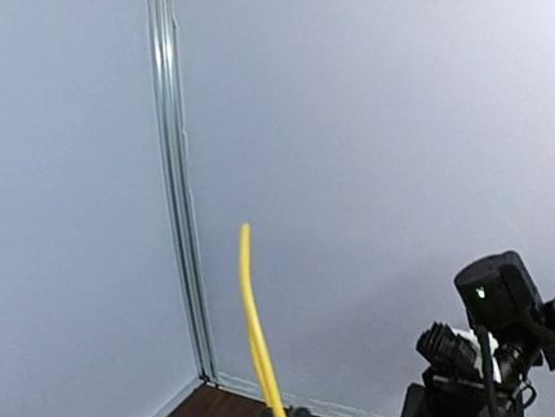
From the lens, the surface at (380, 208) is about 633 mm away.
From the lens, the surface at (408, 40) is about 549 mm away.
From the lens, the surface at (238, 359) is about 850 mm away.
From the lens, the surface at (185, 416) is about 747 mm away.
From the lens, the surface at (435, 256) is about 611 mm away.
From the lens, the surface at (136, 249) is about 723 mm away.
